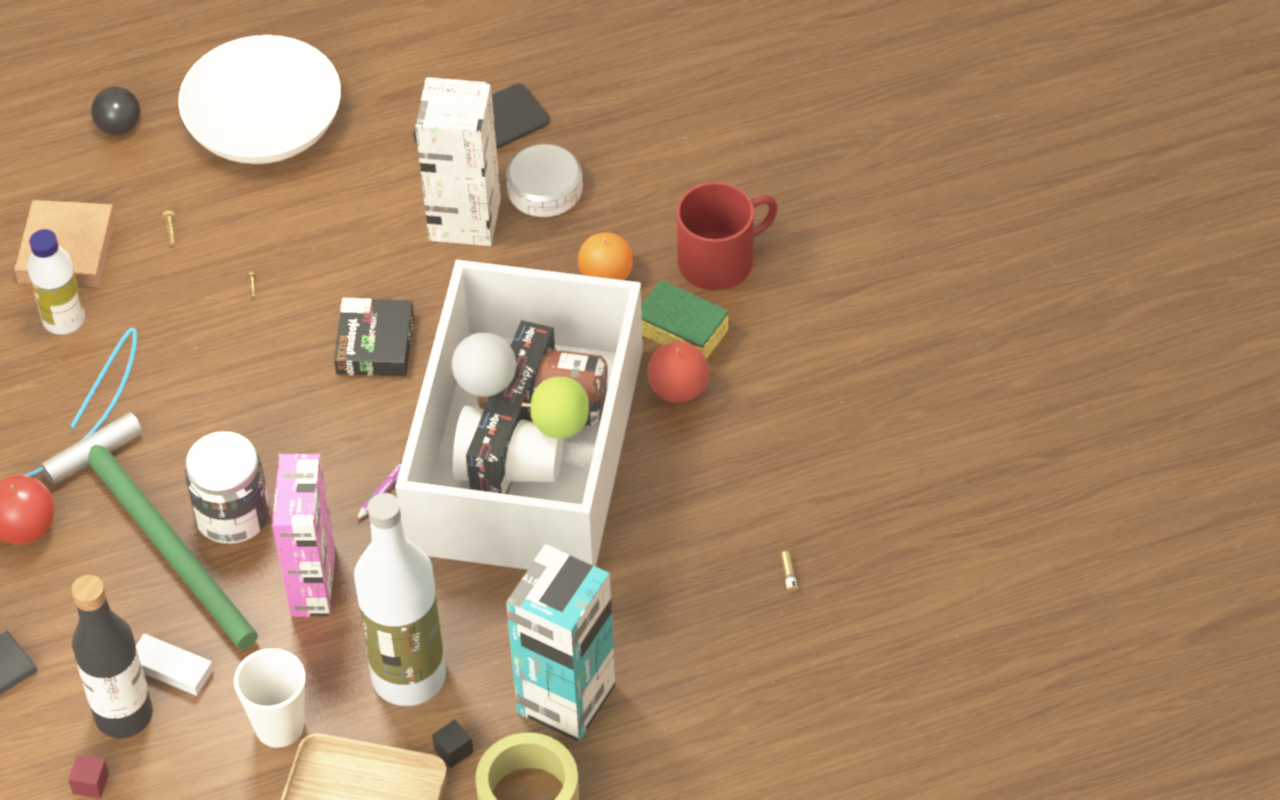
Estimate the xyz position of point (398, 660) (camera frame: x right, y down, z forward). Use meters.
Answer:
(-0.239, 0.258, 3.232)

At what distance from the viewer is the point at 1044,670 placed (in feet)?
10.862

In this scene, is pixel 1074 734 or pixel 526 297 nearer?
pixel 1074 734

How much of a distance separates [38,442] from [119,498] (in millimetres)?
132

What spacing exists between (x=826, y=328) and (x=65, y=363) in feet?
2.738

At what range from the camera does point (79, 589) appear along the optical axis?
3117 mm

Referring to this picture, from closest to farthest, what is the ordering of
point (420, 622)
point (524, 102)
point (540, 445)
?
1. point (420, 622)
2. point (540, 445)
3. point (524, 102)

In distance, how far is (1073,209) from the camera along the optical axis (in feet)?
12.039

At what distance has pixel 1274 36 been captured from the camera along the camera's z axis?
12.528ft

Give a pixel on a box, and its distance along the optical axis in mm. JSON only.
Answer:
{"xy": [73, 236], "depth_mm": 3645}

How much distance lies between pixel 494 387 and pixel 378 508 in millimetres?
344

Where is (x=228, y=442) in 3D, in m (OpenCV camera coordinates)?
(-0.426, 0.044, 3.377)

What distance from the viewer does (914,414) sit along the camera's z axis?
3505mm

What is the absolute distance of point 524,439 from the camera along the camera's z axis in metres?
3.405

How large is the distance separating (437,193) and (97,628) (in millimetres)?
699

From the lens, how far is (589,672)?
3212 millimetres

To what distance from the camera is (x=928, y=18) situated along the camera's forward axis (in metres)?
3.847

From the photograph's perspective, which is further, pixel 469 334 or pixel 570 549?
pixel 469 334
